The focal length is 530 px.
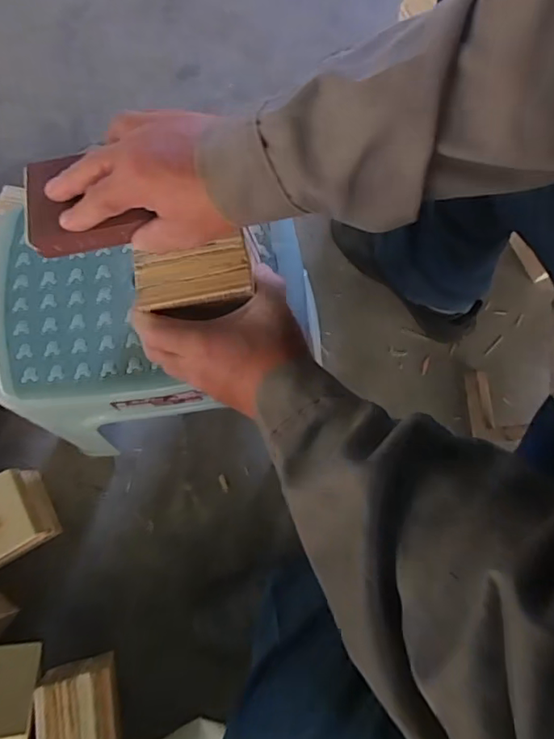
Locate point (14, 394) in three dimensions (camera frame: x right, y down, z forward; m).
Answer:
(-0.242, 0.020, 0.513)

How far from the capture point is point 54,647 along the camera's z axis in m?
0.757

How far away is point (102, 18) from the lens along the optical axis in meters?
0.967

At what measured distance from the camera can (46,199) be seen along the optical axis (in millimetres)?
405

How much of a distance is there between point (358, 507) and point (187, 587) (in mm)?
549

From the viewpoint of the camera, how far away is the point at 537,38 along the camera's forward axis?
0.782 ft

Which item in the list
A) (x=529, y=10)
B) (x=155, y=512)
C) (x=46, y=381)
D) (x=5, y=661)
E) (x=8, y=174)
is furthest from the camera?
(x=8, y=174)

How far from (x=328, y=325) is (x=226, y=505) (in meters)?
0.304

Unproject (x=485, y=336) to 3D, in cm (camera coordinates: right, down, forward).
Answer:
(32.6, -5.3, 80.8)

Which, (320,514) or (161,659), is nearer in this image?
(320,514)

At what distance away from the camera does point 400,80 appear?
27.8cm

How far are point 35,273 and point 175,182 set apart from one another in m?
0.257

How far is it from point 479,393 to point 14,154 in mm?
869

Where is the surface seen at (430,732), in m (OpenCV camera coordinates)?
(0.067, 0.154, 0.245)

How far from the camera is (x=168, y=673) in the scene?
2.426 feet

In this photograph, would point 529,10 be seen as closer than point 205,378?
Yes

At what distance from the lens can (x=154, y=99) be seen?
942mm

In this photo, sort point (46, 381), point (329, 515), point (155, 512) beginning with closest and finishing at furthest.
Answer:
point (329, 515) → point (46, 381) → point (155, 512)

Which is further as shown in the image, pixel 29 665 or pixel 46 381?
pixel 29 665

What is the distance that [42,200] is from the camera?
1.326 ft

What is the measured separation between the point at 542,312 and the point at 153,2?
0.928m

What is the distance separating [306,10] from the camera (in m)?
0.969

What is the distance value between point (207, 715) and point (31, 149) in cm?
90.9
